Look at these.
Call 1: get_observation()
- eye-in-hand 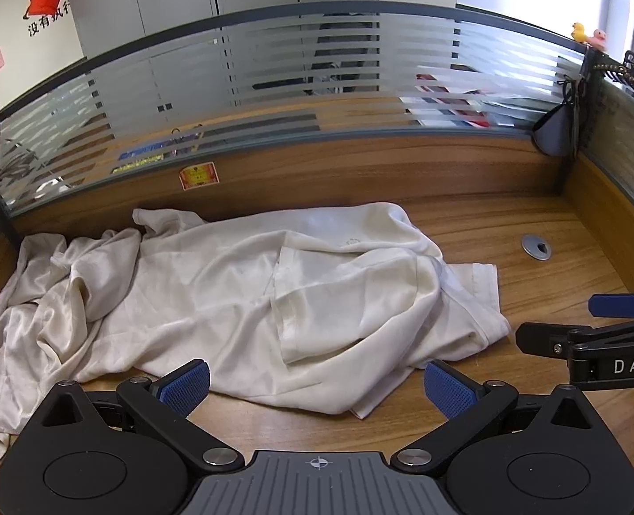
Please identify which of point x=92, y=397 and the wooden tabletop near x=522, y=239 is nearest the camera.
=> Point x=92, y=397 is closer.
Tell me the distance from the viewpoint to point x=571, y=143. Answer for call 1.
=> It's 475 millimeters away.
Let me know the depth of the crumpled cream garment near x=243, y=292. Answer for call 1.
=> I'd say 454 millimeters.
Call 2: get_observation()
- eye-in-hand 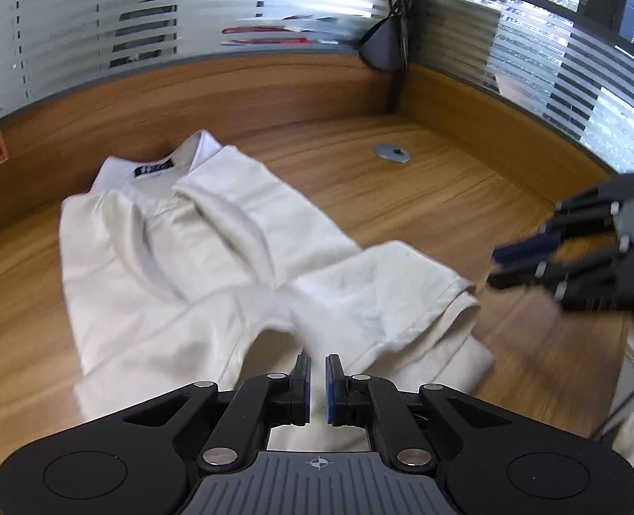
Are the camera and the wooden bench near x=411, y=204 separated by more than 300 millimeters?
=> yes
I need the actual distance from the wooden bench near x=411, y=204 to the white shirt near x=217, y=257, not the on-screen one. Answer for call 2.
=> I get 245 millimeters.
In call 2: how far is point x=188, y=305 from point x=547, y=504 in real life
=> 248 millimeters
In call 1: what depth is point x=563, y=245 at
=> That's 475 millimeters.
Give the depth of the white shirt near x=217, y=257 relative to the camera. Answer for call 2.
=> Approximately 280 millimeters.
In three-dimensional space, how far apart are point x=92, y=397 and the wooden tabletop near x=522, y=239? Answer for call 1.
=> Around 604 millimeters.
